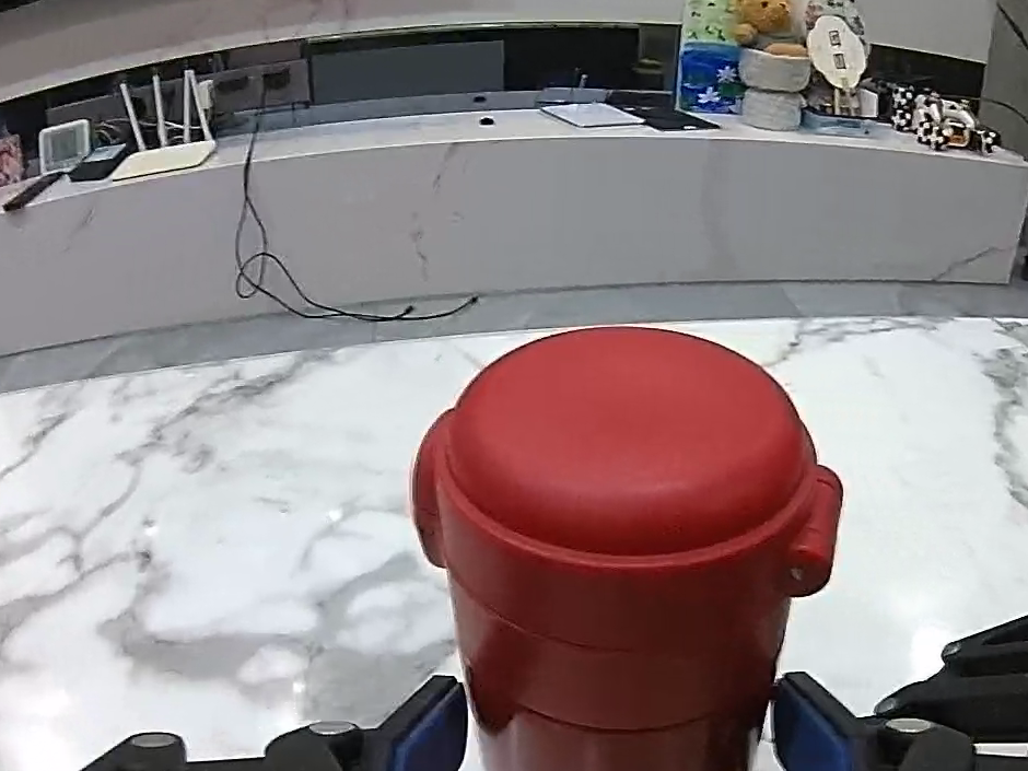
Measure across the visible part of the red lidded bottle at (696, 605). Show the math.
Real span ≈ 5.4 cm
Edges: (463, 665), (830, 571)
Span in pixels = sqrt((830 - 463)^2 + (665 - 571)^2) = 379 px
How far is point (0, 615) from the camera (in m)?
0.28
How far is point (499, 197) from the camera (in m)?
1.32
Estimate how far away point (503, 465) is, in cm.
9.9
